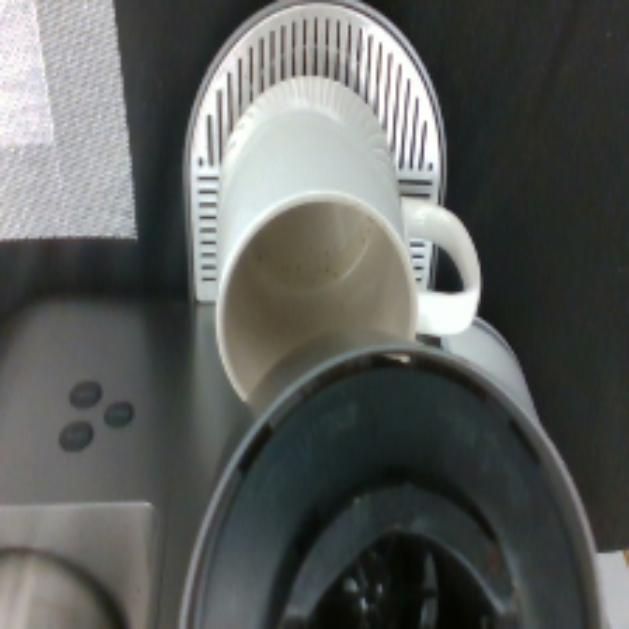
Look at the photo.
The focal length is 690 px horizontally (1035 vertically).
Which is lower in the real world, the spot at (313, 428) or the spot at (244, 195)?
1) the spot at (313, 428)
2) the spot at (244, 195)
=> 2
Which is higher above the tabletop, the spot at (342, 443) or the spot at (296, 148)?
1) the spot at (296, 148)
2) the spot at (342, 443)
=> 2
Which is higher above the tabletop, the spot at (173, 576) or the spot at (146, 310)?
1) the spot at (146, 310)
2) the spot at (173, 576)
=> 2
